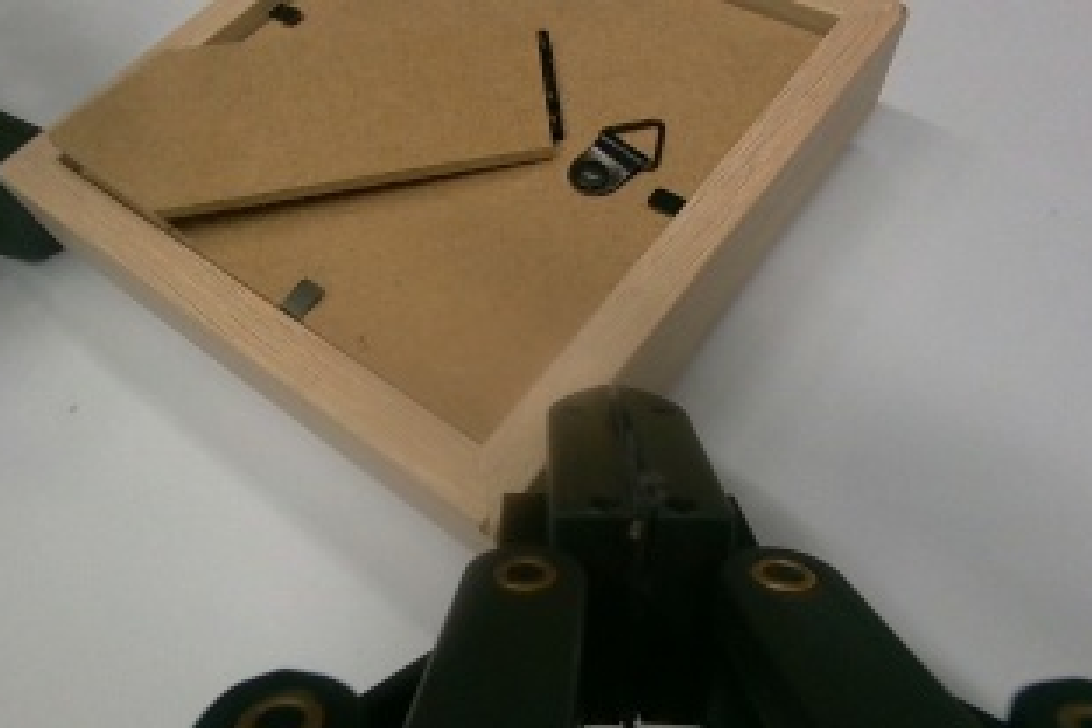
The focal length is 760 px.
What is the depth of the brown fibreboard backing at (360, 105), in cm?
14.0
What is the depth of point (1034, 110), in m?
0.160
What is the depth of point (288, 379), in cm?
11.3
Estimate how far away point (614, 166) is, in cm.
12.9
